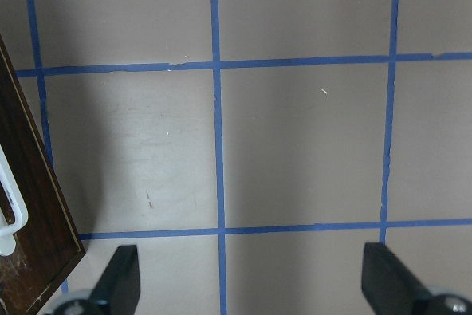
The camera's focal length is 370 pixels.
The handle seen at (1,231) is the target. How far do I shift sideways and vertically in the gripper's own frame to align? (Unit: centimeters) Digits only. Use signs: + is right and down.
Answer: (-22.8, 6.8)
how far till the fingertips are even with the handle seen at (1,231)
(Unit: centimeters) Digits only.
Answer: 18.2
